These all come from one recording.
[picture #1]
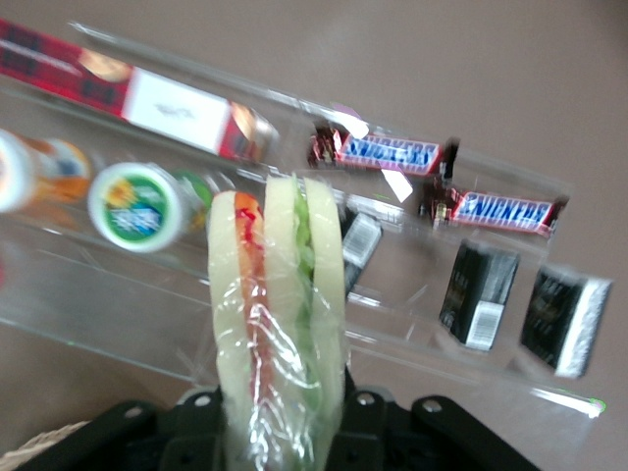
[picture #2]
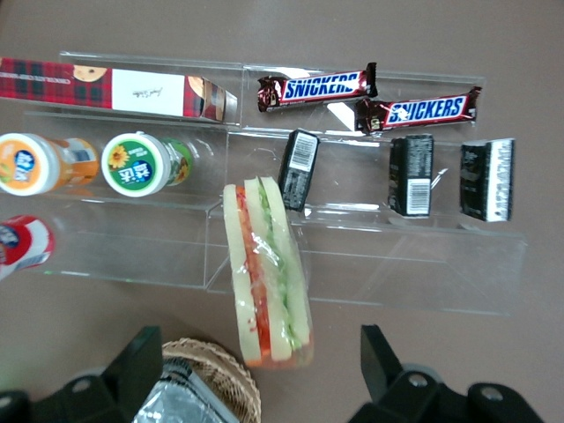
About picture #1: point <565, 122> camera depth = 393 mm
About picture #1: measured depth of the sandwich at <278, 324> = 121 mm
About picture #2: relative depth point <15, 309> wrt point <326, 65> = 76 mm
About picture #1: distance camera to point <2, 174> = 233 mm
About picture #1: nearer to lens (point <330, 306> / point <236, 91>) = point <330, 306>
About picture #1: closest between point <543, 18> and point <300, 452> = point <300, 452>
